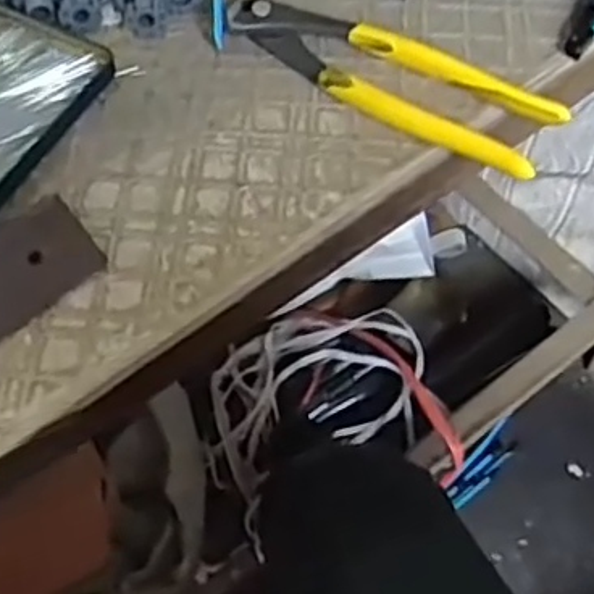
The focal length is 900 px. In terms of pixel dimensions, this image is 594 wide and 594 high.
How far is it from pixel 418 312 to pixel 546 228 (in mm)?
218

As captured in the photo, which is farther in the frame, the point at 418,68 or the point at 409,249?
the point at 409,249

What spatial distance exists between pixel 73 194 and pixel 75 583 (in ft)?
2.424

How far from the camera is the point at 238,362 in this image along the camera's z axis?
3.835 feet

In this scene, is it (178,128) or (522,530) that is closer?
(178,128)

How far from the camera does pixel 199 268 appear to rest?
14.96 inches

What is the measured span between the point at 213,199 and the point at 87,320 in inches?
3.09

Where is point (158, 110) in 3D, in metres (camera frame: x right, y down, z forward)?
(-0.066, -0.090, 0.427)

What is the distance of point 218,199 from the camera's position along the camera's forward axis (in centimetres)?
39.9

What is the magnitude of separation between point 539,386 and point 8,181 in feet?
2.885

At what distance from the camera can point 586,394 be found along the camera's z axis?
47.56 inches

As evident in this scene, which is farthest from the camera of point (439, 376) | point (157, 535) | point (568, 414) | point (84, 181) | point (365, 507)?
point (439, 376)

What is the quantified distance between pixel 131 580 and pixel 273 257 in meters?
0.682

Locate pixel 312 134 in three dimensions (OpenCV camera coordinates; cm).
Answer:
(0.7, -7.6, 41.6)

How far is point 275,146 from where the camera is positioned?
16.29 inches

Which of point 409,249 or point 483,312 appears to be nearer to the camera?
point 409,249

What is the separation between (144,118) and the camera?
425 millimetres

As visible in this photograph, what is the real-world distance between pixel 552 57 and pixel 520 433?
796 mm

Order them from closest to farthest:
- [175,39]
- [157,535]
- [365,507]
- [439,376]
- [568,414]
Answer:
[175,39], [365,507], [157,535], [568,414], [439,376]

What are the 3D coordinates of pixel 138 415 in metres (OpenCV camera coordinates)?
(-0.188, 0.139, 1.062)

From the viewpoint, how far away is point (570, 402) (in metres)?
1.182

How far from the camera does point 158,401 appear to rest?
1063mm

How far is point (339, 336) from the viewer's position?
3.797 ft
